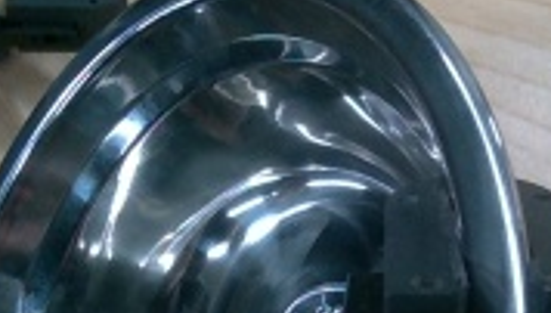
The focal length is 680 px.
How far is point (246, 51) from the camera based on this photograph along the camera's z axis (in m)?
0.144

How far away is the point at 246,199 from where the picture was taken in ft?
0.529

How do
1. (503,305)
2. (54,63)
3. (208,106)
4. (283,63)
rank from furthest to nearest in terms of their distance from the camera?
(54,63), (208,106), (283,63), (503,305)

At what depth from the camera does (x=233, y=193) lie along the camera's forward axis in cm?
16.4

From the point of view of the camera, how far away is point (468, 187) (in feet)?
0.252

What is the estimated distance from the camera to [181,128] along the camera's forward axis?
0.166 metres

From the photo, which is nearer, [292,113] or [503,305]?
[503,305]

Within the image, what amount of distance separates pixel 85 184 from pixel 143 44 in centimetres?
4.0

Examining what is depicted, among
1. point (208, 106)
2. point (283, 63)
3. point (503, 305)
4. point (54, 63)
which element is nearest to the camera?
point (503, 305)

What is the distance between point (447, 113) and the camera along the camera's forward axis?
82 millimetres

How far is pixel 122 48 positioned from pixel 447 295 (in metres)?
0.108

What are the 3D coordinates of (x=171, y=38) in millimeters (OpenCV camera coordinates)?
(-21, -24, 150)

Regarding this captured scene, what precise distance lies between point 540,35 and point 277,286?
86mm

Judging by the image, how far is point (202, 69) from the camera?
0.506ft

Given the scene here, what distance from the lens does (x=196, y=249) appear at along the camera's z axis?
0.545ft

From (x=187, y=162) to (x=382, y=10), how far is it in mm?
85

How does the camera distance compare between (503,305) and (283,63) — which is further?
(283,63)

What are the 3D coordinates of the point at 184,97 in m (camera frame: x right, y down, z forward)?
(-0.020, -0.013, 0.161)

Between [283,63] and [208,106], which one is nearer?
[283,63]

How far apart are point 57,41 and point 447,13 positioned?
15.8 centimetres

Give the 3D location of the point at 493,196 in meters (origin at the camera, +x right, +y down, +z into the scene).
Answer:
(0.025, 0.005, 0.074)

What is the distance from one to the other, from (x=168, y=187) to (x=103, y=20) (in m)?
0.119

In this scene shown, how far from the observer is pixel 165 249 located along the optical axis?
0.170 metres
